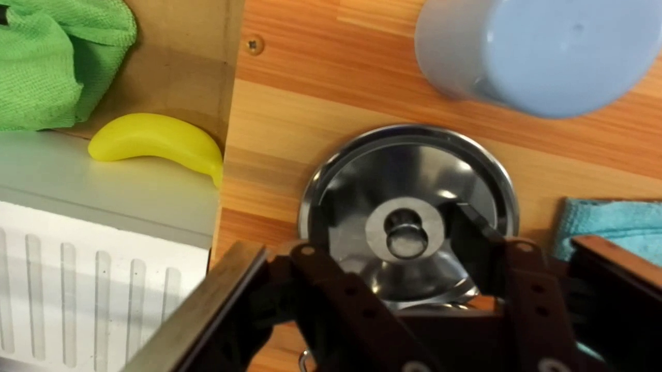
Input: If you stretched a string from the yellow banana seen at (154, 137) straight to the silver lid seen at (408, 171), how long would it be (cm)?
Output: 18.1 cm
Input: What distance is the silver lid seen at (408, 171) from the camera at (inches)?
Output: 6.4 in
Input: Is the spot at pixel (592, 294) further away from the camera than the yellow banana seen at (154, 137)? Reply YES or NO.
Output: NO
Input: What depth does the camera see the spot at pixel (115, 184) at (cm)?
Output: 23.4 cm
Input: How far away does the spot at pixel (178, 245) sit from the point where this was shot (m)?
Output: 0.192 m
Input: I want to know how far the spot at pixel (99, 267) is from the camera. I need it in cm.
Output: 19.9 cm
